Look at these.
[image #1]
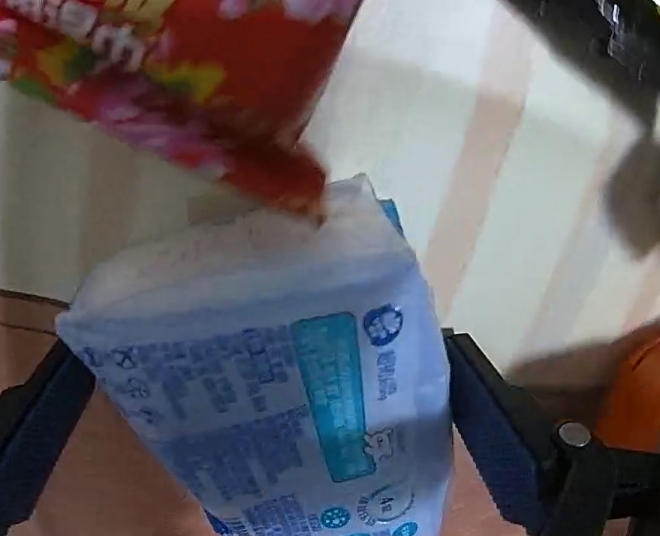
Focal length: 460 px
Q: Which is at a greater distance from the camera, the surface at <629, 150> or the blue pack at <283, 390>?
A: I'd go with the surface at <629, 150>.
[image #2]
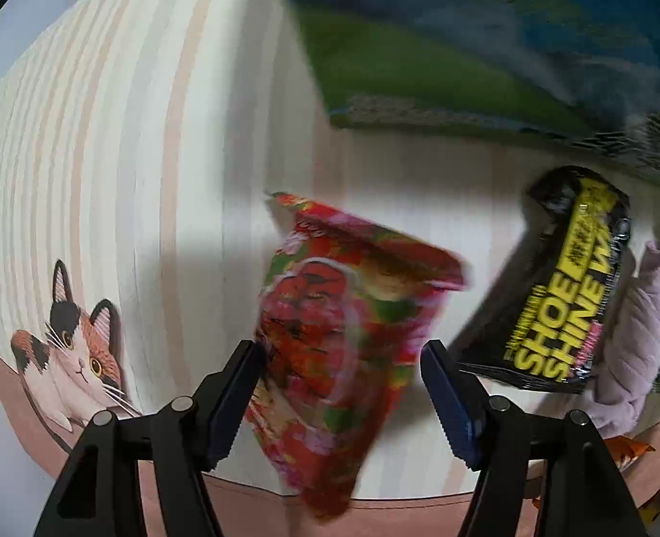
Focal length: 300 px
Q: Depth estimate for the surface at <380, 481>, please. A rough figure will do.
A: 123 millimetres from the camera.
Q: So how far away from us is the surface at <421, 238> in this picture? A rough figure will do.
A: 111 millimetres or so.
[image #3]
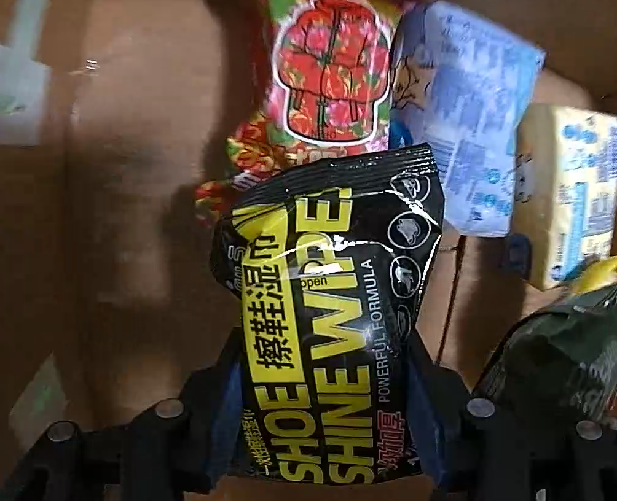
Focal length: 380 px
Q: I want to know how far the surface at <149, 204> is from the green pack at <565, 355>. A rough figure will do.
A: Roughly 168 millimetres in a straight line.
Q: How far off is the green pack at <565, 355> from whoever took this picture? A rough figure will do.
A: Somewhere near 102 millimetres.
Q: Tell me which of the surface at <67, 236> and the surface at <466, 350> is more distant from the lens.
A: Probably the surface at <466, 350>.
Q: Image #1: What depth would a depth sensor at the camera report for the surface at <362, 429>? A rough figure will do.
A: I'd estimate 96 millimetres.
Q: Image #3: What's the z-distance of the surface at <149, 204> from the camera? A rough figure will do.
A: Somewhere near 146 millimetres.
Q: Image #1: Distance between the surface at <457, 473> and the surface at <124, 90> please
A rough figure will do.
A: Roughly 176 millimetres.
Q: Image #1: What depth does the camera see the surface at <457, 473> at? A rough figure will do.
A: I'd say 169 millimetres.
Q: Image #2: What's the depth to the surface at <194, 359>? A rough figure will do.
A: About 126 millimetres from the camera.
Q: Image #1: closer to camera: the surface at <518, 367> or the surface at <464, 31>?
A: I'd say the surface at <464, 31>.
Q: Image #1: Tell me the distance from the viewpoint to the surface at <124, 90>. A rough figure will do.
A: The surface at <124, 90> sits about 76 millimetres away.
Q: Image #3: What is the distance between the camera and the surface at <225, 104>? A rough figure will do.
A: About 142 millimetres from the camera.
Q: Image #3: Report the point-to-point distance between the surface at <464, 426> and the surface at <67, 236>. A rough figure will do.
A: ~149 millimetres
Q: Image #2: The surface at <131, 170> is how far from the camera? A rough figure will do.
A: 122 millimetres, roughly.
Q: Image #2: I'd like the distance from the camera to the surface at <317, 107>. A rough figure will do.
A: Its depth is about 111 millimetres.
